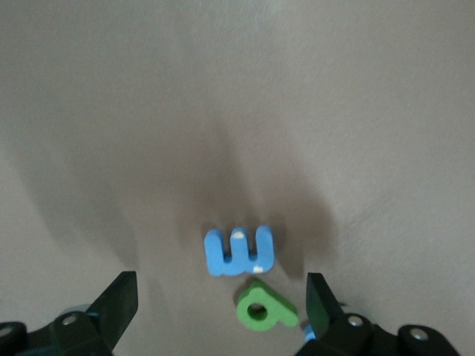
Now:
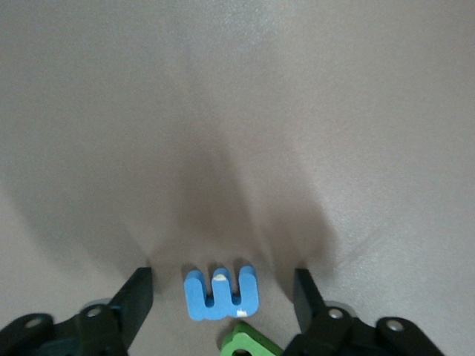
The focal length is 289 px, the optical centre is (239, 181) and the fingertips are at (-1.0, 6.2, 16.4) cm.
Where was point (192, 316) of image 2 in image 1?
[211, 271]
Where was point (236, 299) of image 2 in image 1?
[252, 256]
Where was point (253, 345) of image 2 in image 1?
[268, 299]
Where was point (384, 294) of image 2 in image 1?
[391, 254]
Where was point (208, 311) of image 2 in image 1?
[226, 267]
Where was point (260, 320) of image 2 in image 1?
[274, 277]
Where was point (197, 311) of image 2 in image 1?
[216, 267]
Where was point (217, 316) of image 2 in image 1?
[235, 271]
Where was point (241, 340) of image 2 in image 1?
[257, 294]
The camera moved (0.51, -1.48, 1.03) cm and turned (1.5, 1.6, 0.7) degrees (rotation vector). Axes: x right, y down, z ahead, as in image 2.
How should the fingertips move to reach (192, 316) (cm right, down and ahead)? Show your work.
Same point in image 1: (211, 271)
Lens distortion: small
With the camera's turn undone = (211, 271) rotated by (-1.5, -1.6, -0.7) degrees = (204, 280)
Parallax in y = 280 - 316 = -36 px
Pixels from centre = 280 - 181 = 99 px
Depth = (focal length * move down - pixels from centre * move ahead) / parallax = (289 * (-1.48) - 99 * 1.03) / (-36) = (-427.72 - 101.97) / (-36) = -529.69 / (-36) = 14.7 cm
Right of the camera = (x - centre x) * depth / focal length = (192 - 239) * 14.7 / 289 = -2.4 cm
Down from the camera = (y - centre y) * depth / focal length = (316 - 181) * 14.7 / 289 = 6.9 cm
From the fingertips = (right, down, depth) - fingertips = (-2.4, 6.9, 14.7) - (-1.0, 6.2, 16.4) = (-1.4, 0.7, -1.7) cm
Is that point where the fingertips would close? yes
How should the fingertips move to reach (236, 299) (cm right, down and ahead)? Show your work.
Same point in image 1: (252, 256)
Lens distortion: small
With the camera's turn undone = (252, 256) rotated by (-1.5, -1.6, -0.7) degrees = (245, 264)
Parallax in y = 264 - 299 = -35 px
Pixels from centre = 264 - 181 = 83 px
Depth = (focal length * move down - pixels from centre * move ahead) / parallax = (289 * (-1.48) - 83 * 1.03) / (-35) = (-427.72 - 85.49) / (-35) = -513.21 / (-35) = 14.7 cm
Right of the camera = (x - centre x) * depth / focal length = (236 - 239) * 14.7 / 289 = -0.2 cm
Down from the camera = (y - centre y) * depth / focal length = (299 - 181) * 14.7 / 289 = 6.0 cm
From the fingertips = (right, down, depth) - fingertips = (-0.2, 6.0, 14.7) - (-1.0, 6.2, 16.4) = (0.8, -0.2, -1.7) cm
Is that point where the fingertips would close? yes
